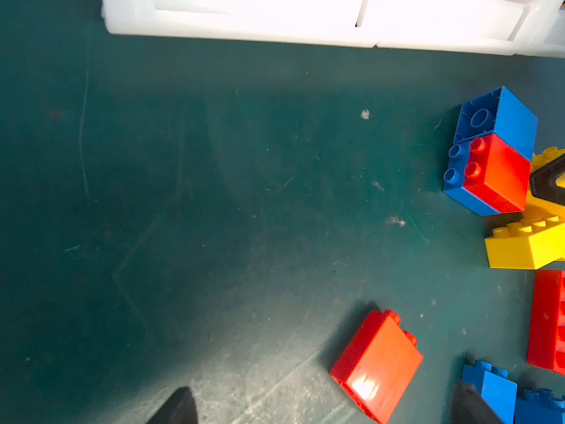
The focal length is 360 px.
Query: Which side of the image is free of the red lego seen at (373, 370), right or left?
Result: left
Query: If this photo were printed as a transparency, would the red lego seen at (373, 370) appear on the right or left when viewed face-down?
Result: left
